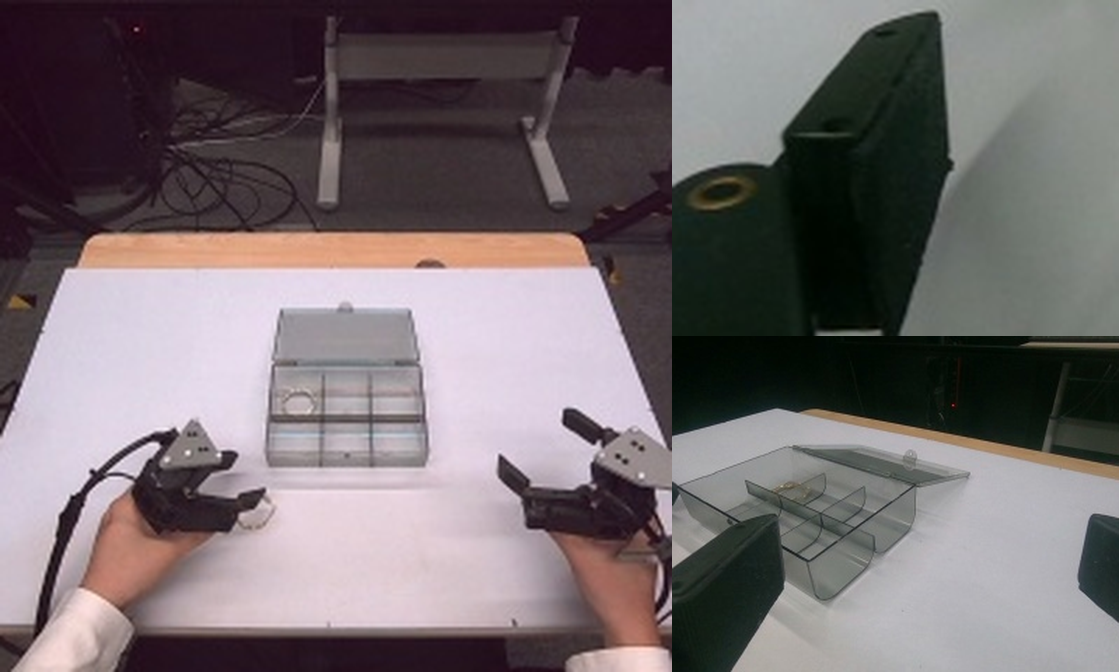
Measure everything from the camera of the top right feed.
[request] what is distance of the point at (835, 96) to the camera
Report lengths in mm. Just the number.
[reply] 78
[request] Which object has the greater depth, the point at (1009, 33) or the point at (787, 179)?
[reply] point at (1009, 33)
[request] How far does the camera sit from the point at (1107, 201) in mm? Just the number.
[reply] 109
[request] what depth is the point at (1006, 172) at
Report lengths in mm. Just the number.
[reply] 115
